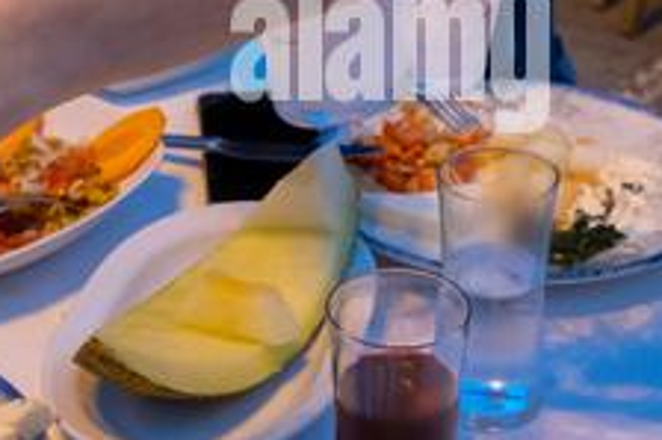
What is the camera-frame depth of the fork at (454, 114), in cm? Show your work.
Edges: (423, 96), (473, 131)
Physical size parallel to the image plane ≈ 5.8 cm
Apparent size = √((473 − 423)² + (131 − 96)²) = 61 px
Focal length ≈ 1250 px
Distance = focal length × physical size ÷ apparent size = 1250 × 5.8 ÷ 61 = 118.9 cm
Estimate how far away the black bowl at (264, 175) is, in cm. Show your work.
Edges: (200, 134), (319, 134)
Physical size parallel to the image plane ≈ 10.3 cm
Apparent size = 319 − 200 = 119 px
Distance = focal length × physical size ÷ apparent size = 1250 × 10.3 ÷ 119 = 108.2 cm
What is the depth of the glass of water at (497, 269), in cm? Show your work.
Edges: (504, 147), (478, 426)
Physical size parallel to the image plane ≈ 18.7 cm
Apparent size = √((504 − 478)² + (426 − 147)²) = 280 px
Distance = focal length × physical size ÷ apparent size = 1250 × 18.7 ÷ 280 = 83.5 cm
